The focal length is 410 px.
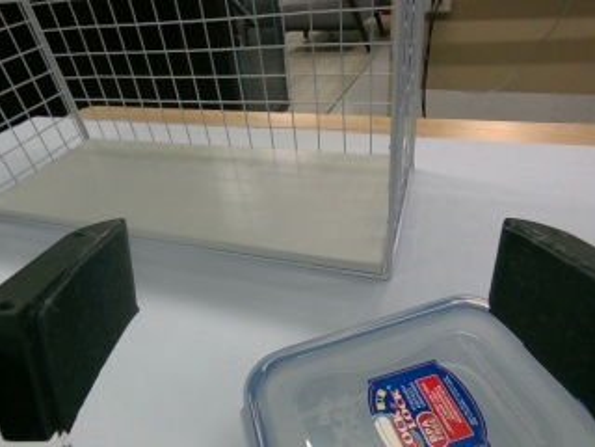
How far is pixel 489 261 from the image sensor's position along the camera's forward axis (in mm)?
277

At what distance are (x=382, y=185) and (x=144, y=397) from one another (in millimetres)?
236

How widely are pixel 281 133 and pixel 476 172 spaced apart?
22.6 cm

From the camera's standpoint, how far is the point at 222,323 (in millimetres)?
261

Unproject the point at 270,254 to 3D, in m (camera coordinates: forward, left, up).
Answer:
(0.296, 0.020, -0.022)

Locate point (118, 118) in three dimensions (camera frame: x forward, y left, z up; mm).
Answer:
(628, 282, 166)

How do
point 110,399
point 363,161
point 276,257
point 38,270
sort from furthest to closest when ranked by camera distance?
point 363,161 → point 276,257 → point 110,399 → point 38,270

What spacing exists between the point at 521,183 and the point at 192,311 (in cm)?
29.0

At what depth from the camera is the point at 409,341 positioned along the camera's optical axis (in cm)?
23.0

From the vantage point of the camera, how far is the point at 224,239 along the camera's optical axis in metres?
0.31

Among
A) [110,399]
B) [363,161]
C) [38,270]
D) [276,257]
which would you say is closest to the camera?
[38,270]

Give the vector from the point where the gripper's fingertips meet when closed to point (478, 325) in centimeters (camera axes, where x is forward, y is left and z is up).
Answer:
(12.4, -9.9, -5.3)

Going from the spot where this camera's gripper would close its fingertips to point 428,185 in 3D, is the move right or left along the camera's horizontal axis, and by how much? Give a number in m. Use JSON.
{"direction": "right", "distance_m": 0.110}

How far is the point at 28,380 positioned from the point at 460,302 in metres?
0.23

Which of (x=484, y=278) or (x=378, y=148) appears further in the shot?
(x=378, y=148)

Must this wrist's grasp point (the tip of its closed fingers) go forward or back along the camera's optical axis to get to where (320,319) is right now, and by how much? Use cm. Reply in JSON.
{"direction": "forward", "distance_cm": 14.1}

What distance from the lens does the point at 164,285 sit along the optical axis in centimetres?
29.6

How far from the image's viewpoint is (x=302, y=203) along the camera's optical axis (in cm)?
33.5

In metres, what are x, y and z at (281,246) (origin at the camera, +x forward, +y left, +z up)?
(0.294, 0.012, -0.017)

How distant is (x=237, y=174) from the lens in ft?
1.27

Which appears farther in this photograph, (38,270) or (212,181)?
(212,181)

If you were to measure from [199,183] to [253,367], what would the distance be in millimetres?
205

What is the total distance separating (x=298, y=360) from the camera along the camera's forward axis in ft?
0.76

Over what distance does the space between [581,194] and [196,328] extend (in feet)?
1.03

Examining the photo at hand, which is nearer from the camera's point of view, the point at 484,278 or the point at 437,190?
the point at 484,278

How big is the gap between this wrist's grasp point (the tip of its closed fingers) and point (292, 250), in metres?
0.18

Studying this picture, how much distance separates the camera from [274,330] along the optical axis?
0.25 meters
